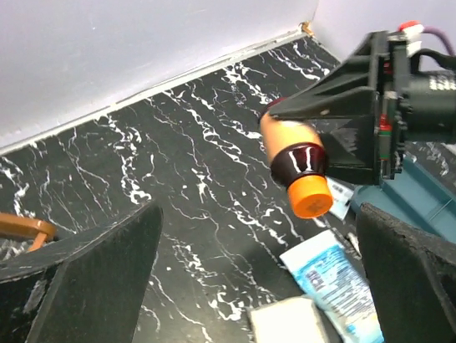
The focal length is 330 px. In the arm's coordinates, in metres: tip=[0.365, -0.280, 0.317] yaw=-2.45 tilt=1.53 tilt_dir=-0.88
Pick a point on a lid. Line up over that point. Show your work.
Lid: at (309, 192)
Where the gripper would land: (212, 339)
Offset right in the image: about 0.041 m
Offset up in the image: about 0.041 m
Image right, in the arm's axes = (cos(yaw), sin(yaw)) = (cos(-2.45), sin(-2.45)) = (-0.770, -0.638)
Image up, in the arm's axes = (-sin(yaw), cos(yaw)) = (0.638, -0.770)
Move = offset right * image right + offset up * image up = 0.041 * (-0.770, -0.638) + 0.041 * (0.638, -0.770) = (-0.005, -0.058) m
Goal = tip + move = (0.365, -0.280) + (-0.005, -0.058) = (0.360, -0.338) m
Length of the move = sqrt((-0.005)^2 + (-0.058)^2) = 0.058 m
Lined up already (within 0.02 m)? 0.058 >= 0.02, so no
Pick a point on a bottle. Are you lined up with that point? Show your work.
Bottle: at (296, 152)
Where the gripper would land: (212, 339)
Offset right in the image: about 0.032 m
Offset up in the image: about 0.072 m
Image right, in the arm's axes = (cos(yaw), sin(yaw)) = (cos(-2.45), sin(-2.45)) = (-0.770, -0.638)
Image up, in the arm's axes = (-sin(yaw), cos(yaw)) = (0.638, -0.770)
Move = offset right * image right + offset up * image up = 0.032 * (-0.770, -0.638) + 0.072 * (0.638, -0.770) = (0.021, -0.076) m
Goal = tip + move = (0.365, -0.280) + (0.021, -0.076) = (0.386, -0.356) m
Length of the move = sqrt(0.021^2 + (-0.076)^2) = 0.079 m
Lined up (within 0.02 m)? 0.079 >= 0.02, so no
